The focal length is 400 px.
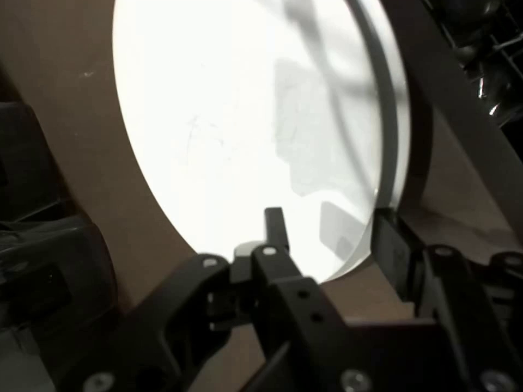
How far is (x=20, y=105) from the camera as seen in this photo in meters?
0.538

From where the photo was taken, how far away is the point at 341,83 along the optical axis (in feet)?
0.522

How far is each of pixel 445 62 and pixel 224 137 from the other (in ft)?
0.382

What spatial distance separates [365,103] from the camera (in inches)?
6.10

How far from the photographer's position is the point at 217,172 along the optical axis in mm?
241

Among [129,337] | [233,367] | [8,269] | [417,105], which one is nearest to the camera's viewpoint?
[129,337]

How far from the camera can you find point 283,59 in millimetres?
177

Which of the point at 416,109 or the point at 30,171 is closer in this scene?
the point at 416,109

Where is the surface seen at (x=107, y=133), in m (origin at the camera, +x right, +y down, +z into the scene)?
(-0.147, -0.060, 0.383)

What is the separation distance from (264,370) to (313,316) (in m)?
0.016

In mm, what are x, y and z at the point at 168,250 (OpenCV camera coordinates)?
(-88, 51, 379)

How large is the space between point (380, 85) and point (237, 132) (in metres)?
0.090

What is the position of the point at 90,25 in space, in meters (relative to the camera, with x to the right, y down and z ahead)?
(-0.140, -0.141, 0.329)

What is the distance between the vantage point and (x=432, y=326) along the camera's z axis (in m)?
0.095

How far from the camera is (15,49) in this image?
49.0cm

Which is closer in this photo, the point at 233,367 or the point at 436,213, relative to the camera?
the point at 436,213

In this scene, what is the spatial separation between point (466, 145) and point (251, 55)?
0.341 feet

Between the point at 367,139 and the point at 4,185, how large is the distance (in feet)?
1.757

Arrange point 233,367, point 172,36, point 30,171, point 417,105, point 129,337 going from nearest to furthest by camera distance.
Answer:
1. point 129,337
2. point 417,105
3. point 172,36
4. point 233,367
5. point 30,171

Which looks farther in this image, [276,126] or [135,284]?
[135,284]

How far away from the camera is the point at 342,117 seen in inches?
6.48

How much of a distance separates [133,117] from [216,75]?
0.087m

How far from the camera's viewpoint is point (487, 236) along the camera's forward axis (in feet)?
0.515
